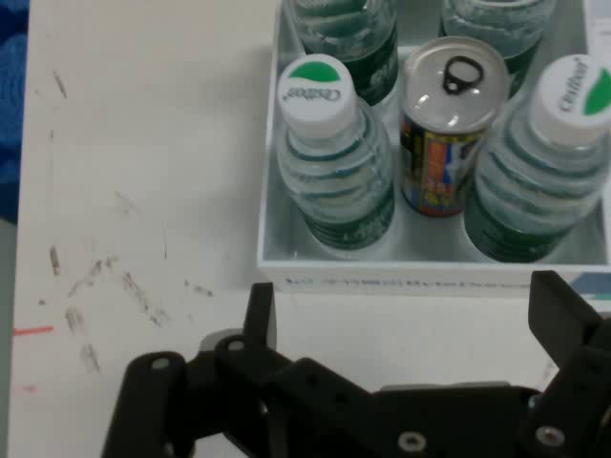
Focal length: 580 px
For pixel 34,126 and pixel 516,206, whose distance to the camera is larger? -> Pixel 34,126
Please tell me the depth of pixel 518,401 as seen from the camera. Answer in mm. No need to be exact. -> 111 mm
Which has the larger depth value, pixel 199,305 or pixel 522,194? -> Pixel 199,305
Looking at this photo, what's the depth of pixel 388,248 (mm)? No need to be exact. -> 405 mm
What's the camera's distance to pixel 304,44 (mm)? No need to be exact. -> 353 mm
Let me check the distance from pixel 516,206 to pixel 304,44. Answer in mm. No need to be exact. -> 161 mm
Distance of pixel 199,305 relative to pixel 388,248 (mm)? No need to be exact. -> 142 mm
